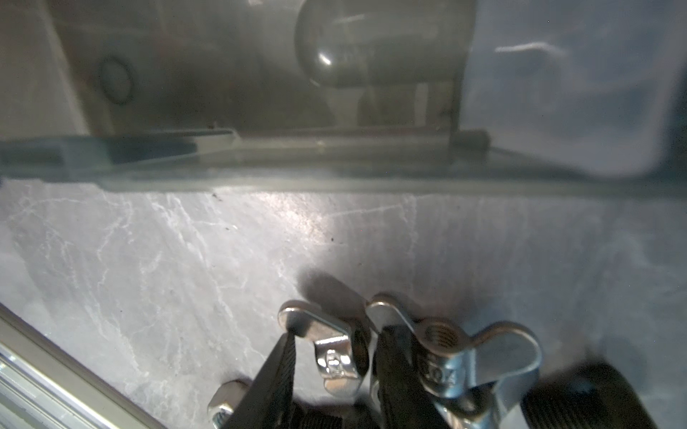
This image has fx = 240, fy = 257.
Question: From the camera's point of view, which way should the gripper move to get away from the black screw at (579,400), left or right?
Answer: left

Question: If a rail moved the gripper sideways until it reached the black screw at (579,400), would it carry the gripper right or left in the camera image?
Answer: right

